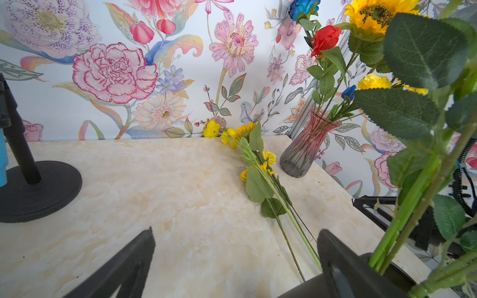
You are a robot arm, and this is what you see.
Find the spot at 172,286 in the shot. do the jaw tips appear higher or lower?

higher

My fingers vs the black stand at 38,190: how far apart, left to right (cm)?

32.1 centimeters left

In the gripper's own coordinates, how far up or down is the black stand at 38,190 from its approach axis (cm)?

9.6 centimeters down

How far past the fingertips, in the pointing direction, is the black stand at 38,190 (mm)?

148 millimeters

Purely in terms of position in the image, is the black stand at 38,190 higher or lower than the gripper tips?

higher

